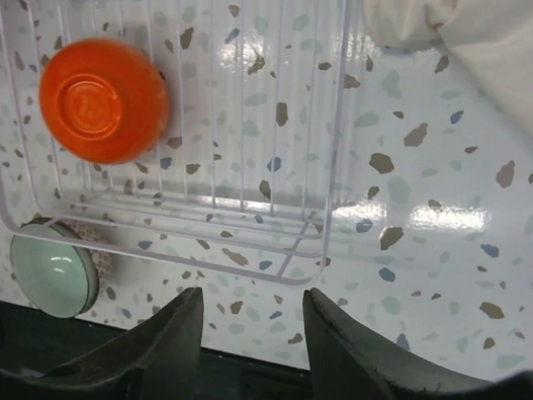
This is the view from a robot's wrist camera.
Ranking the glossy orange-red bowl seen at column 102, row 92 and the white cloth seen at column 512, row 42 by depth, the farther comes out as the glossy orange-red bowl.
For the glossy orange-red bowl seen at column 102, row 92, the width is 0.11 metres.
